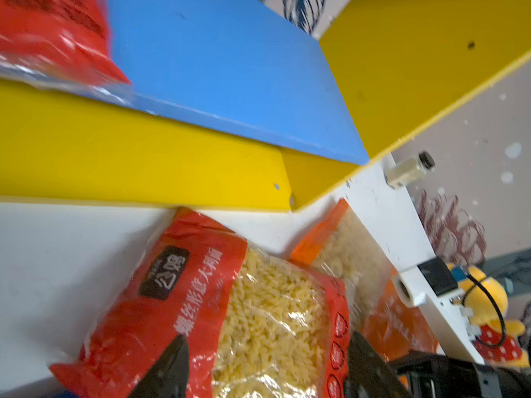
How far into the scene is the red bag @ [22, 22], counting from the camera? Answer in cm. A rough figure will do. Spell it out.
nine centimetres
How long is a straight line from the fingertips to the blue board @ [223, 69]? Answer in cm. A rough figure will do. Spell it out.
nineteen centimetres
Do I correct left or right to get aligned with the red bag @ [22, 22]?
left
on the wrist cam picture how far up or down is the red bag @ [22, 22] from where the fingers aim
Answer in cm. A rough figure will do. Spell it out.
up ten centimetres
